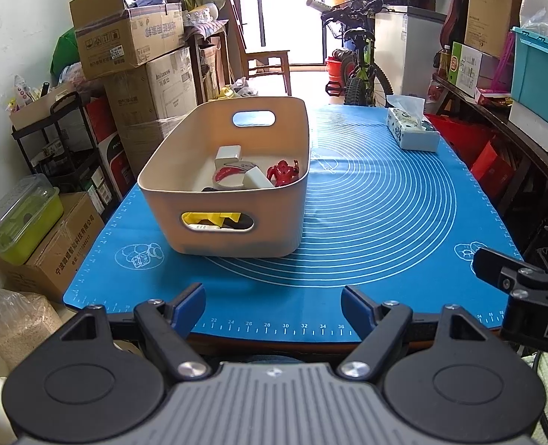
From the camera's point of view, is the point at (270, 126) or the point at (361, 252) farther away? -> The point at (270, 126).
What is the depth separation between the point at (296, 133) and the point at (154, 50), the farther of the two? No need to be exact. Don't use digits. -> Thirty-seven centimetres.
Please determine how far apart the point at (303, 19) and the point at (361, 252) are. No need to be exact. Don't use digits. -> Three hundred thirty-five centimetres.
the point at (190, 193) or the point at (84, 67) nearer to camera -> The point at (190, 193).
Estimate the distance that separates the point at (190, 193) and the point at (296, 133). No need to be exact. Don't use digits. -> Thirty centimetres.
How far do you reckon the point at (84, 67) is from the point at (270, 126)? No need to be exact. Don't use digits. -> Ninety centimetres.
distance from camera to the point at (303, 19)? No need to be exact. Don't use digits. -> Two hundred sixty-four centimetres.
